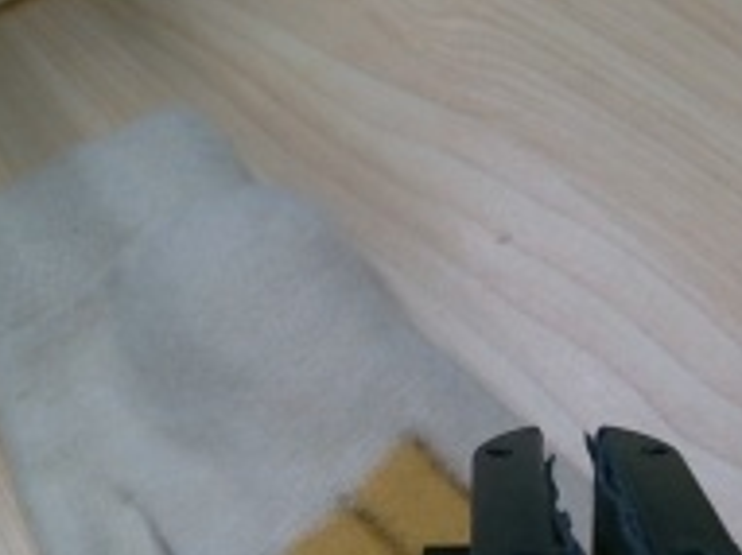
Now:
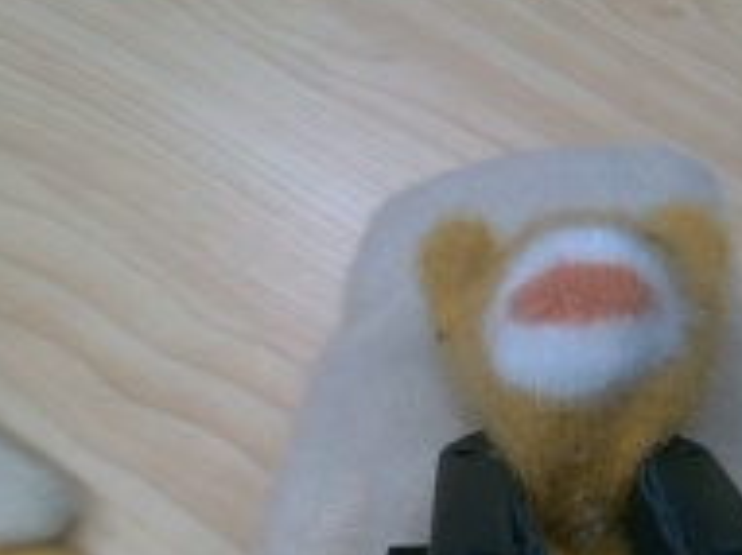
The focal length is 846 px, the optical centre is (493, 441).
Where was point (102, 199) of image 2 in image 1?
[648, 220]
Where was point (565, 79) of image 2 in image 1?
out of view
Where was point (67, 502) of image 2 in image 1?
hidden
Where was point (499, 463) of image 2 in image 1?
moved
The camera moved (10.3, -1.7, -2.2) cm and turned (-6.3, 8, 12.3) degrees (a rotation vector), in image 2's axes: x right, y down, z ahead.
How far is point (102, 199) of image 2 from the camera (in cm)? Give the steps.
Match in image 1: (648, 220)
Lens distortion: small
Corrected for the turn = (648, 220) rotated by (6.3, -8, -12.3) degrees = (471, 105)
Disparity in x = 471 - 102 = 369 px
Pixels from centre = 471 - 493 = -22 px
Depth = (focal length * move right - pixels from centre * move ahead) / disparity = (846 * 10.3 - (-22) * (-2.2)) / 369 = (8713.8 - 48.4) / 369 = 8665.4 / 369 = 23.5 cm
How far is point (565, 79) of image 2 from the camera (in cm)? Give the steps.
Match in image 1: out of view, so can't triangulate
Depth ~ 24.7 cm
